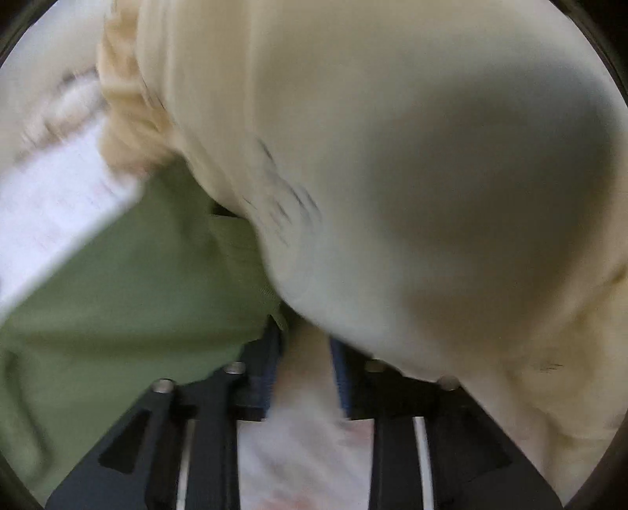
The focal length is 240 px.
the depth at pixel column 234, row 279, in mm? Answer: Roughly 165 mm.
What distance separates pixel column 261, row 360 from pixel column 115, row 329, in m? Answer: Around 0.141 m.
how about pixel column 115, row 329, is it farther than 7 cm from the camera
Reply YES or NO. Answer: YES.
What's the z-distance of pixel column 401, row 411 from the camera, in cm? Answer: Pixel column 401, row 411 sits about 6.0 cm away.
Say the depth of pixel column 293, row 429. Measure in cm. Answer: Roughly 11.8 cm.
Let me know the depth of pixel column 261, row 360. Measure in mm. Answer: About 85 mm from the camera.
